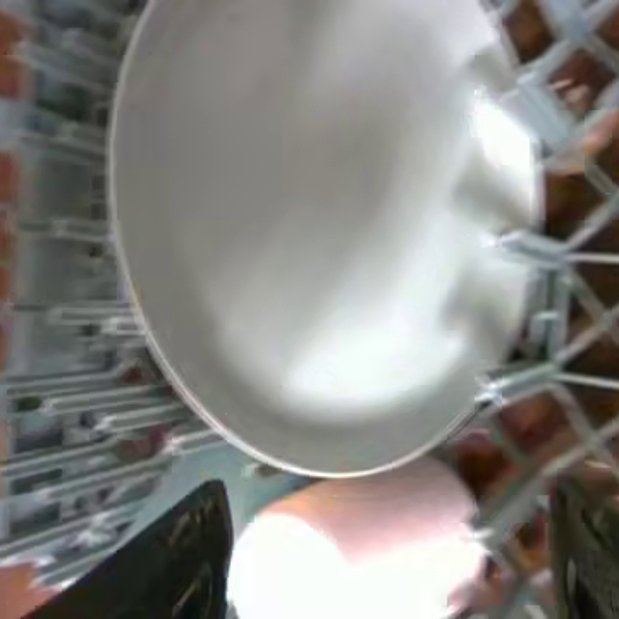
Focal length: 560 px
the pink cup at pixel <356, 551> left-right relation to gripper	left
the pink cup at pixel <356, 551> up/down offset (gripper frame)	8.8cm down
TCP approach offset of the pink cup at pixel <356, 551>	6.6cm
